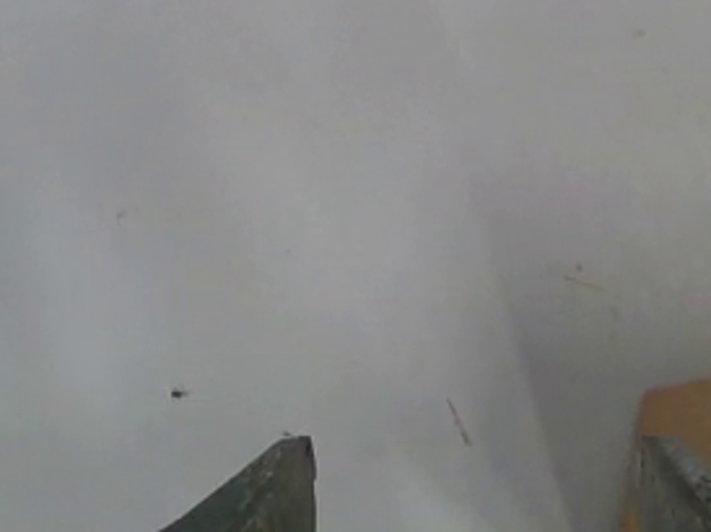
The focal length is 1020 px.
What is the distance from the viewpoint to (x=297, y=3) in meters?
0.21

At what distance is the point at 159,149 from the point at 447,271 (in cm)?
6.3

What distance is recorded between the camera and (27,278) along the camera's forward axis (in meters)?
0.21

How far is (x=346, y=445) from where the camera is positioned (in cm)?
20.4

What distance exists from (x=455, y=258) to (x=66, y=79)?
3.35 inches

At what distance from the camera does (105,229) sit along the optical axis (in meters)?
0.21

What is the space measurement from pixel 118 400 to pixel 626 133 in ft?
0.38

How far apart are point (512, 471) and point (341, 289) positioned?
0.167ft

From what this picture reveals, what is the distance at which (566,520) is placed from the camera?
0.20 metres

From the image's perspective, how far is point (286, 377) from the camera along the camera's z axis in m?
0.20

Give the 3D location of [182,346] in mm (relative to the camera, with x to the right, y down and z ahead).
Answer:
(-34, 17, 206)

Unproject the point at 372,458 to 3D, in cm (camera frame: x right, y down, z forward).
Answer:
(0.4, 4.0, 20.4)

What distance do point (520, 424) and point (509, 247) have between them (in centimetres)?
3.6

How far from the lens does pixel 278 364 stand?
0.674 feet

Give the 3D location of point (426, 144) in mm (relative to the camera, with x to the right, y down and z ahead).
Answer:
(15, -24, 209)

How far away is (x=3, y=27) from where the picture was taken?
21.2cm

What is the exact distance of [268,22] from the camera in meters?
0.21

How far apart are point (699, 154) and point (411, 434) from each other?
0.276ft
